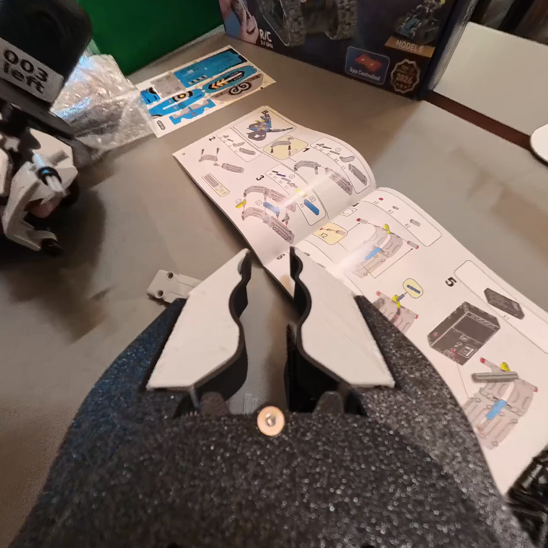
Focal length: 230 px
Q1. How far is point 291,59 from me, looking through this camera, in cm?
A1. It's roughly 31.8 cm from the lens.

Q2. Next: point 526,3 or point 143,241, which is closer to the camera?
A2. It's point 143,241.

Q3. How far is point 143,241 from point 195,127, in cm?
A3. Estimated: 16.2 cm.

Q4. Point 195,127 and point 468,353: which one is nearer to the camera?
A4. The nearer one is point 468,353.

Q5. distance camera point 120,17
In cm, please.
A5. The camera is 29.1 cm from point 120,17.

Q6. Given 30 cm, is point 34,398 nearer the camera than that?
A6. yep

